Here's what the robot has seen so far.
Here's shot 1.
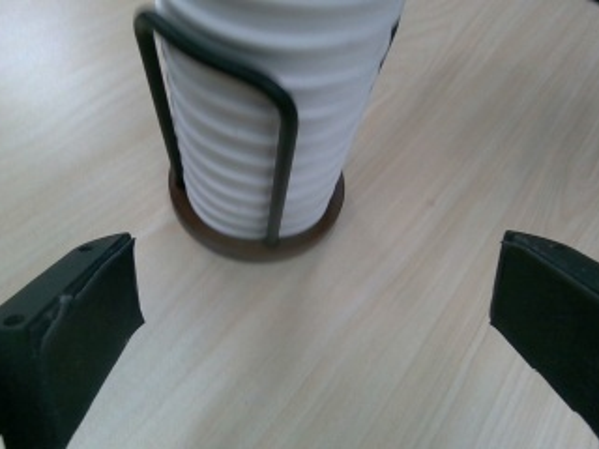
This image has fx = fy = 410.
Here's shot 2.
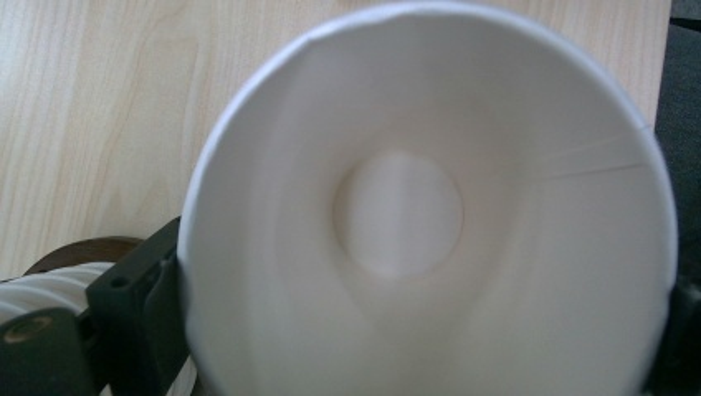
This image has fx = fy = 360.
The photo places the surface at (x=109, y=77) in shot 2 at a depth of 185 millimeters.
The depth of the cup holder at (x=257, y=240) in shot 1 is 226 millimeters.
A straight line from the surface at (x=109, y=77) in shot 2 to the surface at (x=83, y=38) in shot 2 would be 25 millimeters long.
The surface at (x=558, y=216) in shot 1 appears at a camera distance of 303 millimeters.
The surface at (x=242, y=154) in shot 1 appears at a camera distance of 162 millimeters.
